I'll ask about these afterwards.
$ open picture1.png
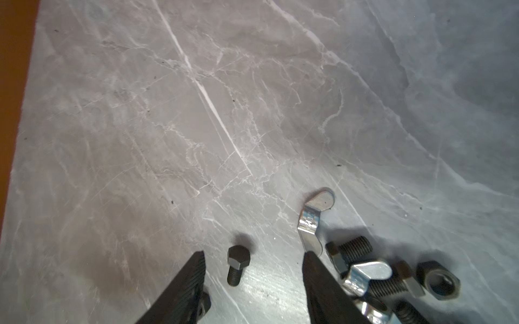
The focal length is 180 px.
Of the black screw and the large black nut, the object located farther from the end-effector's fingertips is the large black nut.
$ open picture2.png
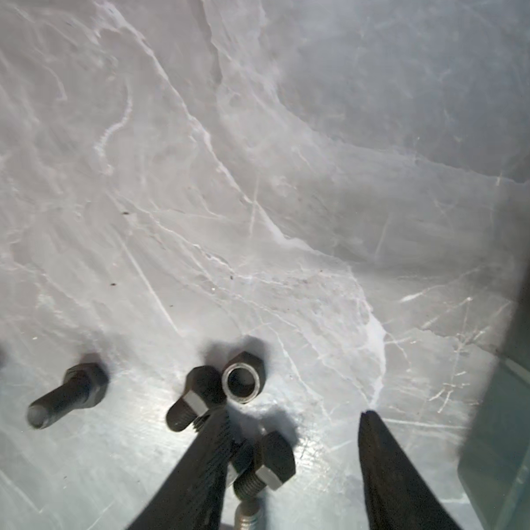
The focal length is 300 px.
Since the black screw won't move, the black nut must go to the left in the image to meet it.
